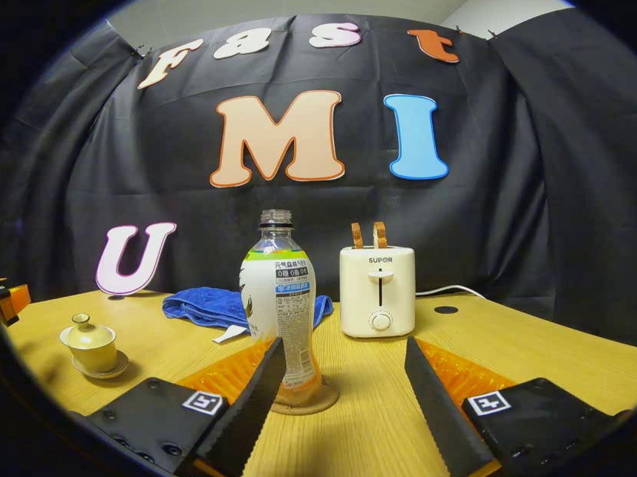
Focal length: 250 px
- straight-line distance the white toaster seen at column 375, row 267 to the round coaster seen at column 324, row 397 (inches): 9.1
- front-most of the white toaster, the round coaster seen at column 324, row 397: round coaster
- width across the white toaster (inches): 5.0
